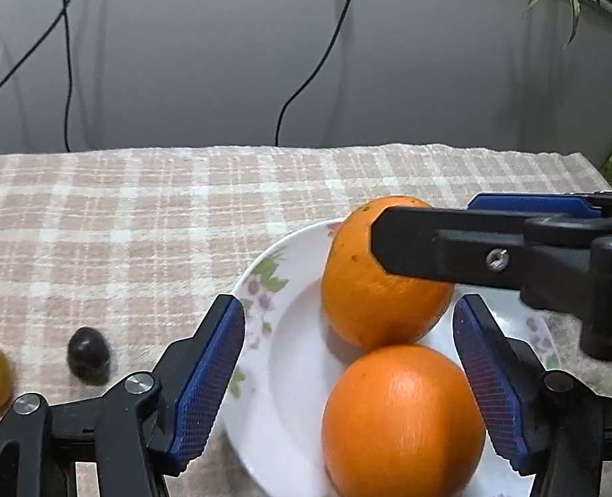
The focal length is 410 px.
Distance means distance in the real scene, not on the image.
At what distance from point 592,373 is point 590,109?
0.58 m

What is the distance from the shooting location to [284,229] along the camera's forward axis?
263 millimetres

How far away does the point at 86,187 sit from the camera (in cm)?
24.8

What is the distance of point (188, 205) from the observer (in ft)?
0.85

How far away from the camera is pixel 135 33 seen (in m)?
0.35

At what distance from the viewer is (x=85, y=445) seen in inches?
2.72

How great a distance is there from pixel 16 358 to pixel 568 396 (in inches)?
8.99

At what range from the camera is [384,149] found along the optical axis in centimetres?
34.7

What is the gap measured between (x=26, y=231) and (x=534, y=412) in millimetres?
267

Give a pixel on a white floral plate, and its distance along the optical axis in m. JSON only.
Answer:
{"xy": [284, 353], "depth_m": 0.193}

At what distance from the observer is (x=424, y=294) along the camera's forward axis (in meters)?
0.16

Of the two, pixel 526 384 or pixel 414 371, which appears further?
pixel 414 371

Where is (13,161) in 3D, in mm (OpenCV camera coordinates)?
(-220, -55, 244)

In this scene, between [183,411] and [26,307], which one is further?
[26,307]

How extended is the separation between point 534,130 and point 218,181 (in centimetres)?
56.0

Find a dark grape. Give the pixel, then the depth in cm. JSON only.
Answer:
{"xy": [89, 354], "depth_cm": 16.6}

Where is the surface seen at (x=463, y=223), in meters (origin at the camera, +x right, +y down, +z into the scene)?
(0.039, -0.006, 0.095)

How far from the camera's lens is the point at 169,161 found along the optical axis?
0.925 ft
